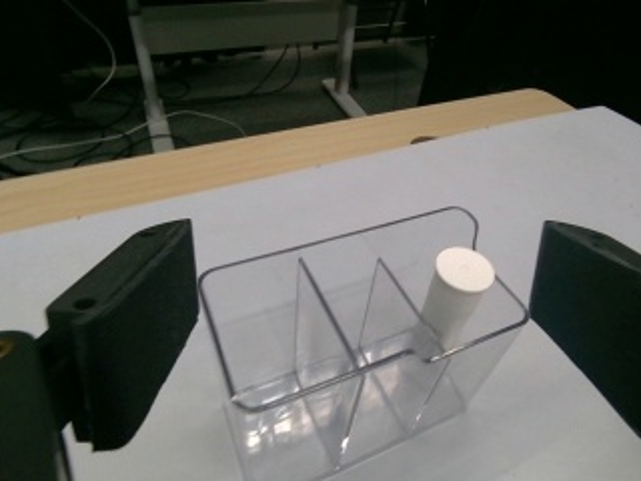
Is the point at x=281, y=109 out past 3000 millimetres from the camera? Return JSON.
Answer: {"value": false}
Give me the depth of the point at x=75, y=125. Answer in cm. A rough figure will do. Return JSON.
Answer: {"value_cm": 159}
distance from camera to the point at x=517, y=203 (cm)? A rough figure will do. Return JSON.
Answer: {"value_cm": 38}
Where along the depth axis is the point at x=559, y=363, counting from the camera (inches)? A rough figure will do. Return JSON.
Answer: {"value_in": 10}
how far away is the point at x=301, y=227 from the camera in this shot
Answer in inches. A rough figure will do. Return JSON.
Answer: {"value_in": 13}
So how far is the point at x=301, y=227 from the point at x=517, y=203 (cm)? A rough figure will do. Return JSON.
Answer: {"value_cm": 19}
